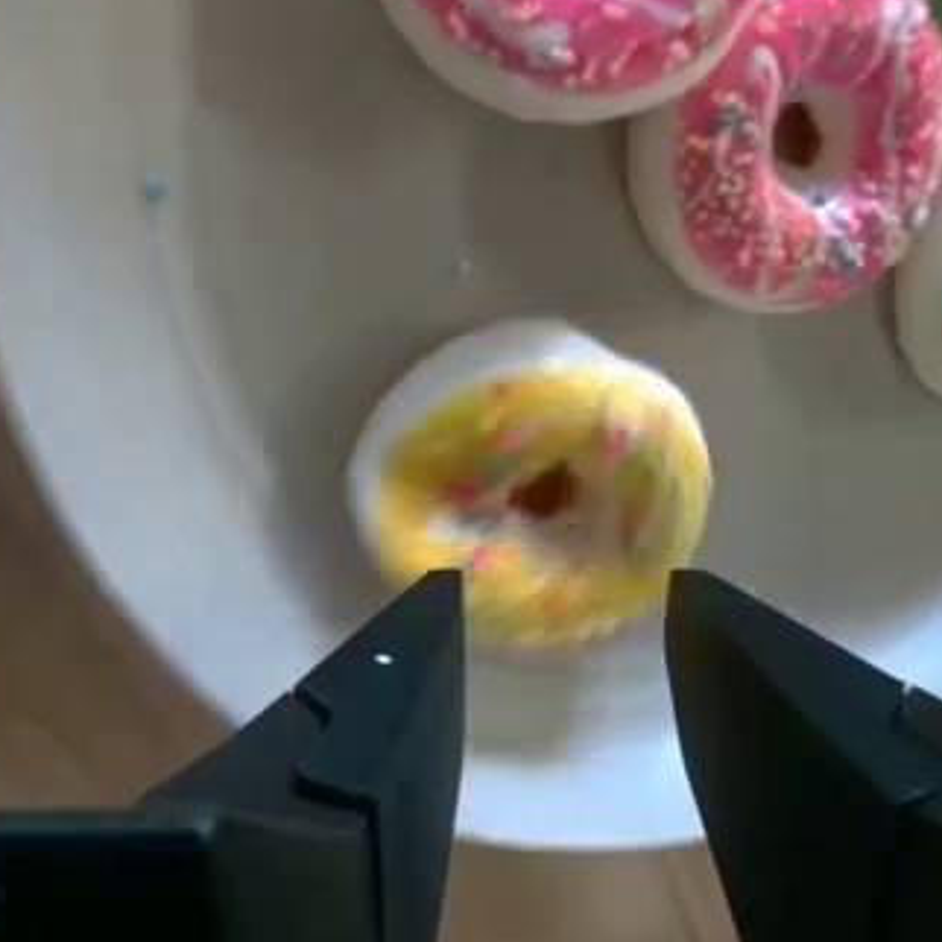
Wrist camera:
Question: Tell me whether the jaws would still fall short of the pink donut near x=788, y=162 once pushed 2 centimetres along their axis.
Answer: yes

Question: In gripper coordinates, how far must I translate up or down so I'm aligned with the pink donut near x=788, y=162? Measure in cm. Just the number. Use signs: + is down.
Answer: -4.6

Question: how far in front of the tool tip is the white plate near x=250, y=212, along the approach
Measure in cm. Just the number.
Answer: 2.2

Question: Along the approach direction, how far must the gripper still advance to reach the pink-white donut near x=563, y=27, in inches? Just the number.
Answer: 0.6

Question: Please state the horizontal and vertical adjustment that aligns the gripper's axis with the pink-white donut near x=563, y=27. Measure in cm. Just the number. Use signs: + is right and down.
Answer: (-0.3, -6.2)

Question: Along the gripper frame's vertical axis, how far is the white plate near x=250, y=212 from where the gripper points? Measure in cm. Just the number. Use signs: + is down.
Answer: -4.2

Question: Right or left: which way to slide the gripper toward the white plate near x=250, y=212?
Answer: left

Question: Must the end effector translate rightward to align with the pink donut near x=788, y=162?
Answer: yes

